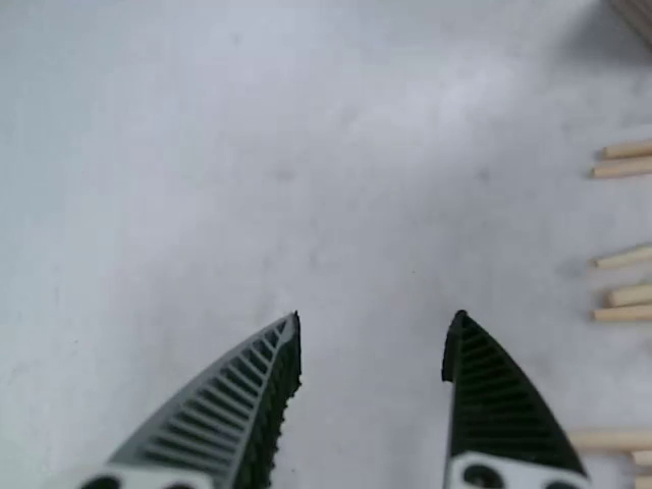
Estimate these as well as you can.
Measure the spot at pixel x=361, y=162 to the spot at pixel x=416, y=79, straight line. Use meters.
0.039 meters.
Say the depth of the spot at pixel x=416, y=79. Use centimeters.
18.1 centimeters.
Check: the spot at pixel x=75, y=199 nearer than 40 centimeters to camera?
Yes.
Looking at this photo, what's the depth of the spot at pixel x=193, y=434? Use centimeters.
8.6 centimeters.
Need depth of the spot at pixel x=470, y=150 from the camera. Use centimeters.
16.5 centimeters.
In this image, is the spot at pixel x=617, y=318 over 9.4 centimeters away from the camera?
Yes.
